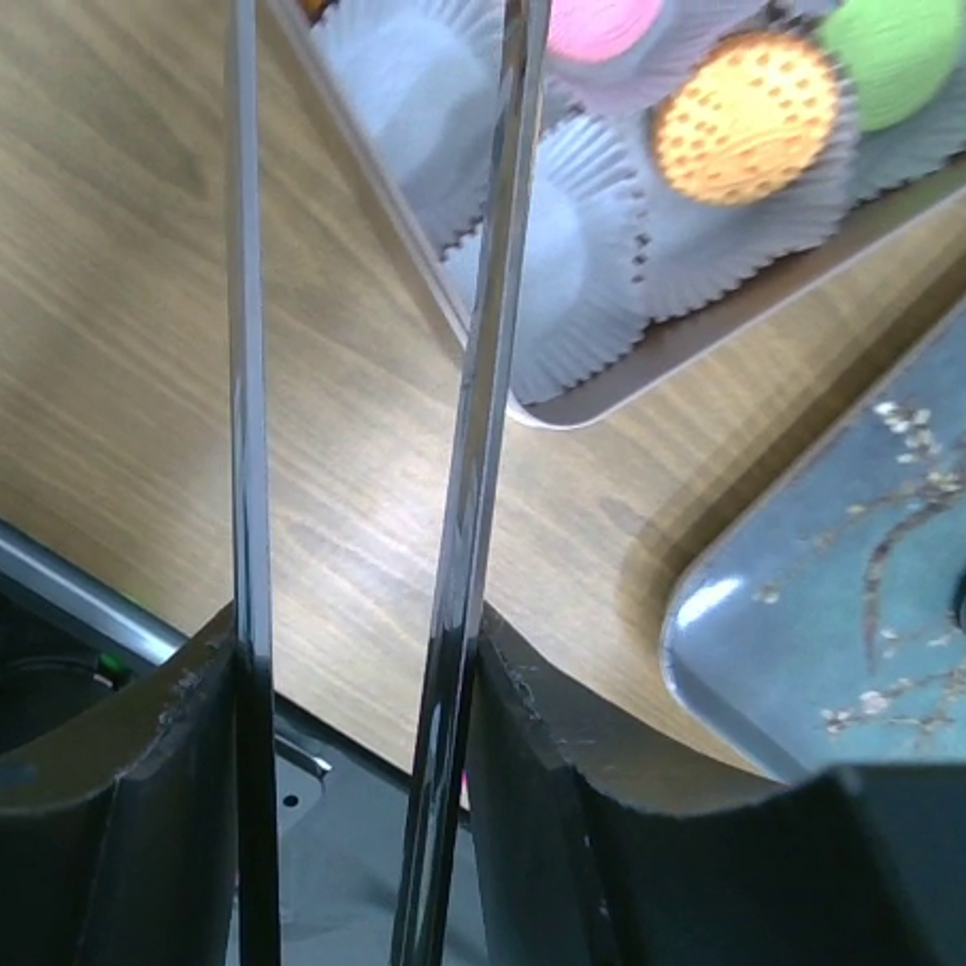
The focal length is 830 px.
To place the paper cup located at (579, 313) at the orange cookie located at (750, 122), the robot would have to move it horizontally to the right in the image.
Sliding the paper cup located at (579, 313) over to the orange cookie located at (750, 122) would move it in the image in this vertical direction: up.
